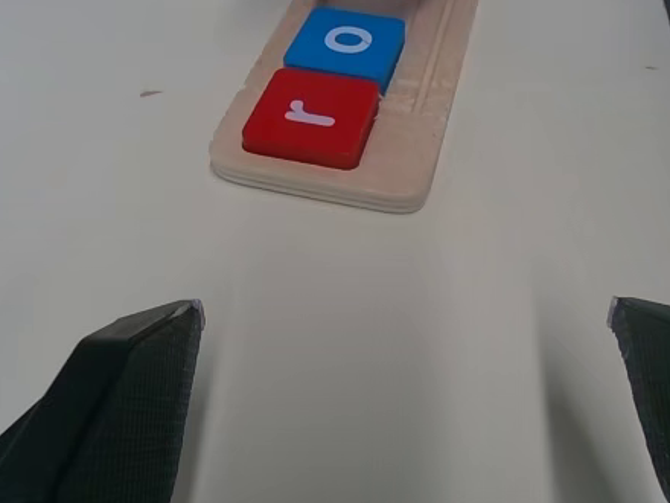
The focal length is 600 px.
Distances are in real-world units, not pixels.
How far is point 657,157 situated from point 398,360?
0.101 metres

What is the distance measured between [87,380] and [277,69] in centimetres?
13.6

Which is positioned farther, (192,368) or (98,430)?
(192,368)

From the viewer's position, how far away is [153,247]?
5.92 inches

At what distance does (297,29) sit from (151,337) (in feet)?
0.482

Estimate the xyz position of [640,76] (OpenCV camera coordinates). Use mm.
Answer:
(99, -57, 190)

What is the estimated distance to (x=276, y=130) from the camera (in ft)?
0.527

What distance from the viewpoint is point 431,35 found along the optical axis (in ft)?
0.644

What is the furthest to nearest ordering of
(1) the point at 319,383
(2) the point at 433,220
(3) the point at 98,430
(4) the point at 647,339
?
1. (2) the point at 433,220
2. (1) the point at 319,383
3. (4) the point at 647,339
4. (3) the point at 98,430

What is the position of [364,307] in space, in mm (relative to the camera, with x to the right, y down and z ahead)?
(7, 13, 139)

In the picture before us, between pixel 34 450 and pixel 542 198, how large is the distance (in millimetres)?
133

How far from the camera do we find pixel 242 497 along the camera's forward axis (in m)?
0.113

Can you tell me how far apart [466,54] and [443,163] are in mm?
53

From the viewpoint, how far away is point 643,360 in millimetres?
91

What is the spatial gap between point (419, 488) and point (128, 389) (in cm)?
6.4

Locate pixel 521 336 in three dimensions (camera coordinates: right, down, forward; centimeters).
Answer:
(4.2, 1.9, 13.3)

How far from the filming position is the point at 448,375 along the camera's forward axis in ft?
0.420

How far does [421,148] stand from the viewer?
0.537 ft

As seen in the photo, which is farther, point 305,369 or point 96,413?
point 305,369

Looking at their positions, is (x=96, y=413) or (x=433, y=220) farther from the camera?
(x=433, y=220)

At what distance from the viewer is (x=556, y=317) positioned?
13.6 cm

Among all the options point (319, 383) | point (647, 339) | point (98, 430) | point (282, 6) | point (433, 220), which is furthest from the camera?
point (282, 6)

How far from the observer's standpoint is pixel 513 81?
0.189m
